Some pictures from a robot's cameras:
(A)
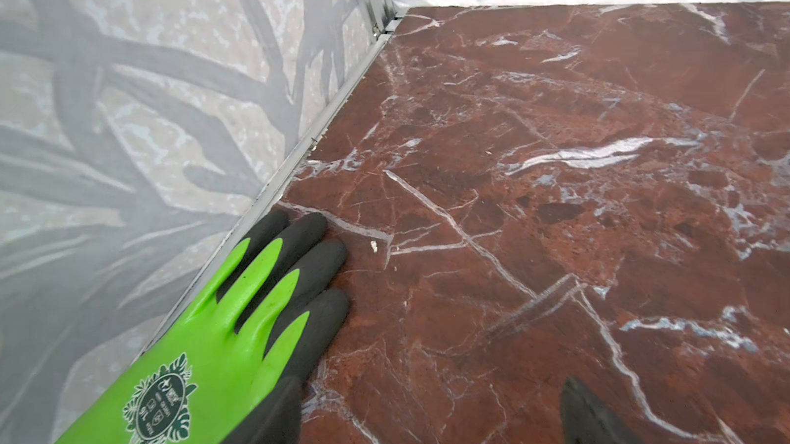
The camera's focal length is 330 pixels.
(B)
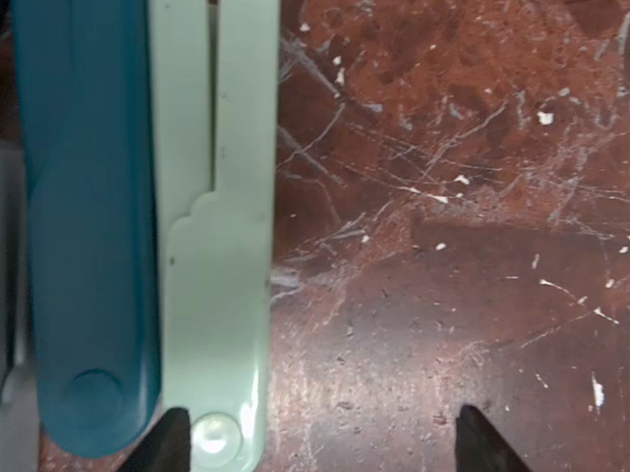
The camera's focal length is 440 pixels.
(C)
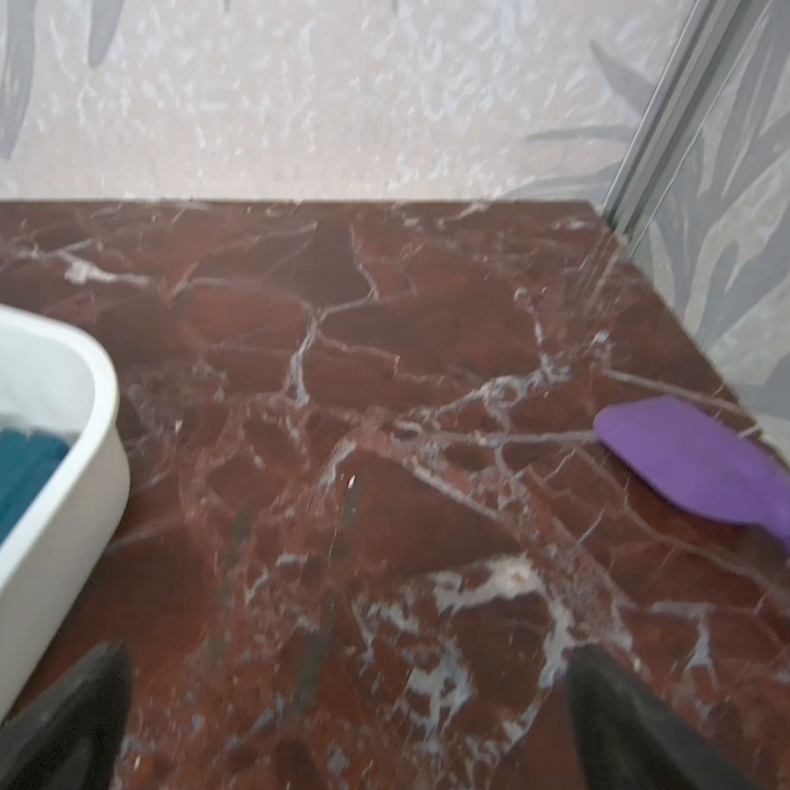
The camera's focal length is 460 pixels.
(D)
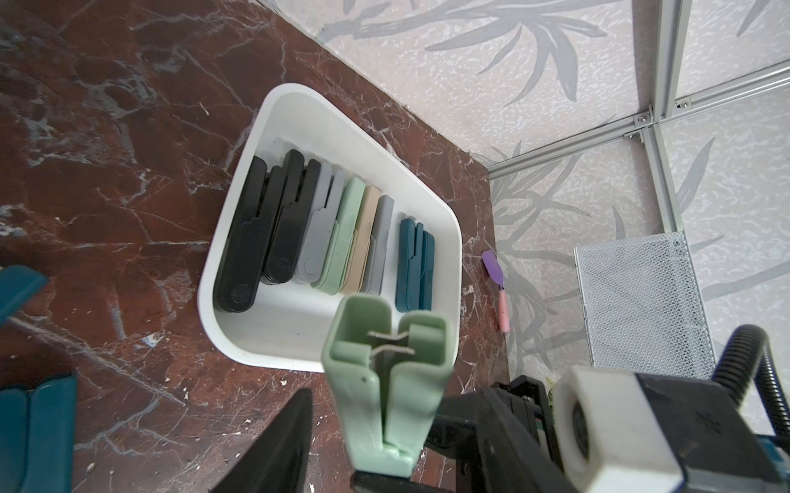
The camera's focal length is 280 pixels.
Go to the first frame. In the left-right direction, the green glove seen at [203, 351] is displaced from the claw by 12.4cm left.
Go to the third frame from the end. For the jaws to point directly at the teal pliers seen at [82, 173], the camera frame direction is up.
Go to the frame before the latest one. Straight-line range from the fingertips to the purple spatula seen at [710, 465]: 23.4cm.
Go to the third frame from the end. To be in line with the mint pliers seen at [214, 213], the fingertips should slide 3.1cm left.
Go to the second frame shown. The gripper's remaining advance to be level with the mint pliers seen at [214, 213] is 5.0cm.
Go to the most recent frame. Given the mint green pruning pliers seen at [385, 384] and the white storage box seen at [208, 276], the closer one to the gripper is the mint green pruning pliers.
